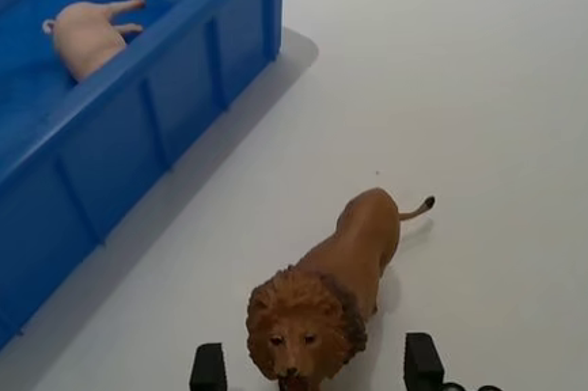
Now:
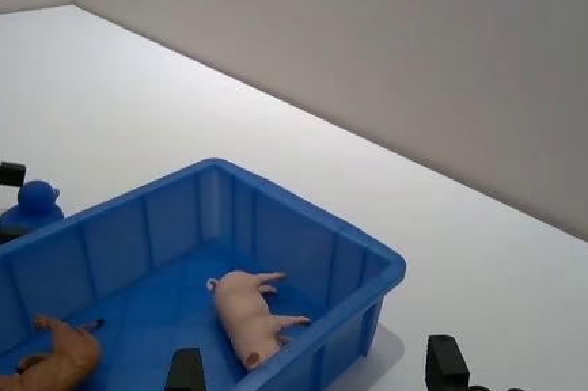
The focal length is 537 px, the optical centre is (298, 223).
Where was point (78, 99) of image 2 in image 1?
out of view
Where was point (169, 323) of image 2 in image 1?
[29, 68]
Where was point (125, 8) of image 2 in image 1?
out of view
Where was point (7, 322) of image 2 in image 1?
out of view
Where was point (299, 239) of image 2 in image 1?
out of view
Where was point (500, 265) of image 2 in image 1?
out of view
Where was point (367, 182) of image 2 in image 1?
out of view
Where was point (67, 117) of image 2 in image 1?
out of view
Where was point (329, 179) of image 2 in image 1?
out of view
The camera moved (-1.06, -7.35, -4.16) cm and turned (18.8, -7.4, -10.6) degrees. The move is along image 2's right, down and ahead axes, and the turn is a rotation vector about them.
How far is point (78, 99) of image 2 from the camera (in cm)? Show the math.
Match in image 1: out of view, so can't triangulate
Depth by eye ≈ 65.0 cm
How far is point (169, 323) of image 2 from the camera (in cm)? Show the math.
Match in image 1: (29, 68)
Lens distortion: small
Without the rotation = (29, 68) rotated by (-18.8, 7.4, 10.6) degrees = (136, 215)
Parallax in y = 215 − 323 = -108 px
Pixels from centre = 215 − 223 = -8 px
Depth = (focal length × move down − pixels from centre × move ahead) ÷ parallax = (537 × (-7.35) − (-8) × (-4.16)) ÷ (-108) = (-3946.95 − 33.28) ÷ (-108) = -3980.23 ÷ (-108) = 36.9 cm
